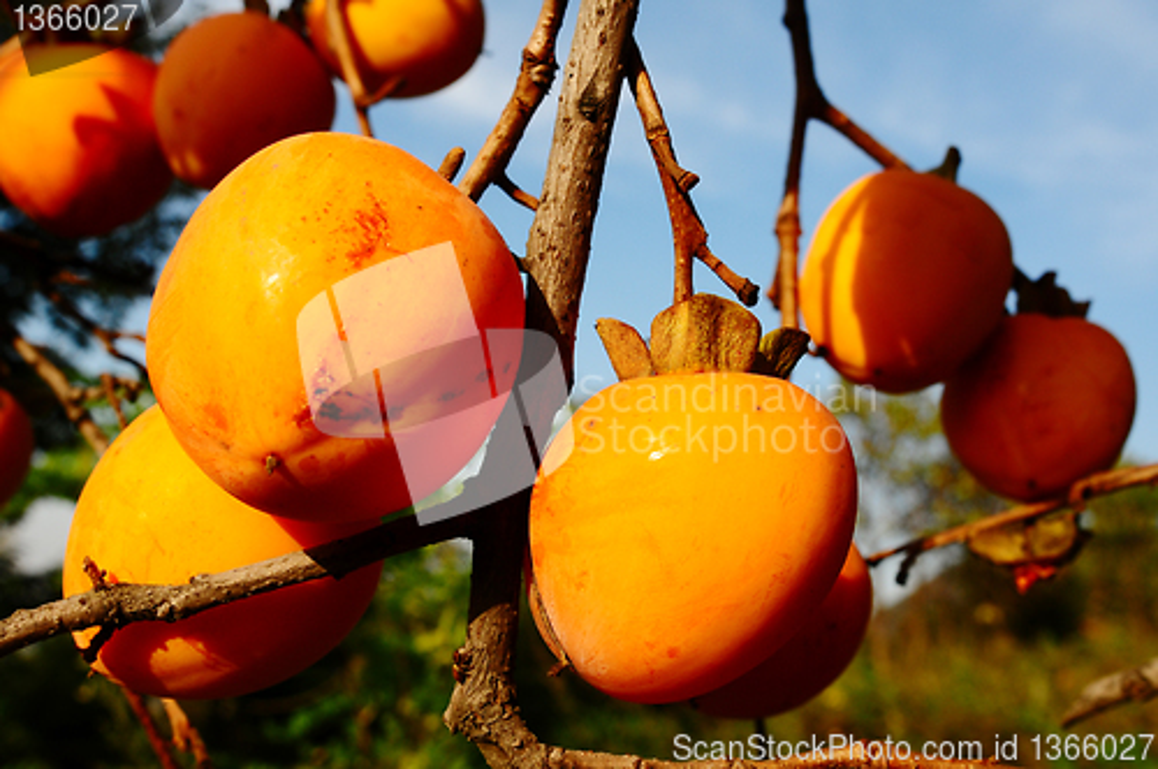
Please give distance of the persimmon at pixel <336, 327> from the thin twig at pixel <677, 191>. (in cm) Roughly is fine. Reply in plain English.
That's roughly 8 centimeters.
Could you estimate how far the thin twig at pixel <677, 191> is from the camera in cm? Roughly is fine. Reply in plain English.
The camera is 24 centimeters from the thin twig at pixel <677, 191>.
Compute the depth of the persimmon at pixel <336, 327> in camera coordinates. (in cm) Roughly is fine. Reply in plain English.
Depth: 20 centimeters.
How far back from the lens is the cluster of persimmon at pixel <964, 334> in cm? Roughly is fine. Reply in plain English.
40 centimeters from the camera.
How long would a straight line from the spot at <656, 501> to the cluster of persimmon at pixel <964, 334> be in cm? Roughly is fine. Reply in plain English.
I get 22 centimeters.
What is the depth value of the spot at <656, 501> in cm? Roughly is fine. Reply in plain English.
Somewhere near 21 centimeters.
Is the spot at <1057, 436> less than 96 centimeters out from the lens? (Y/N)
Y
